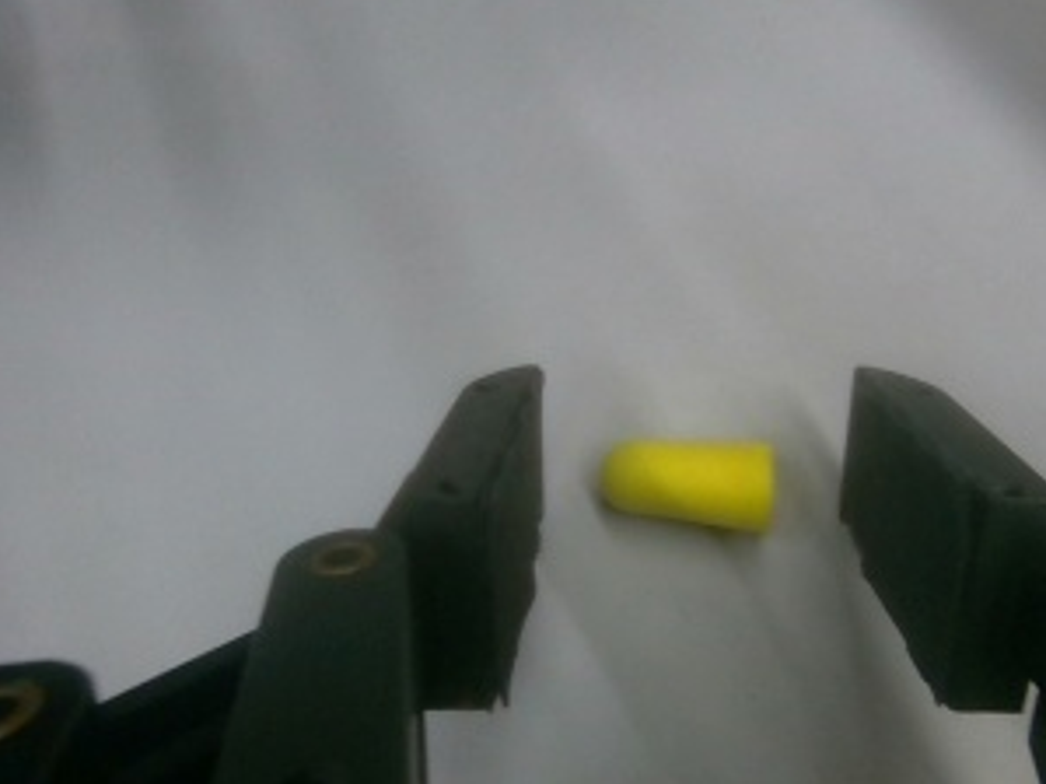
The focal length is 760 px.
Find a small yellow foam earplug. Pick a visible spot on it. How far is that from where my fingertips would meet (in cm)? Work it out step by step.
Where the fingertips would meet: pixel (685, 415), depth ≈ 11.2 cm
Small yellow foam earplug: pixel (690, 484), depth ≈ 10.2 cm
Ahead = object depth - fingertip depth = 10.2 - 11.2 = -1.0 cm
Right of the fingertips ≈ 0.0 cm
Down from the fingertips ≈ 0.9 cm
Straight-line distance = √(ahead² + right² + down²) = √((-1.0)² + 0.0² + 0.9²) = 1.3 cm
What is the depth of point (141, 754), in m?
0.057
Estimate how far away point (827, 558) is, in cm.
10.8
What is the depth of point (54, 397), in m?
0.128
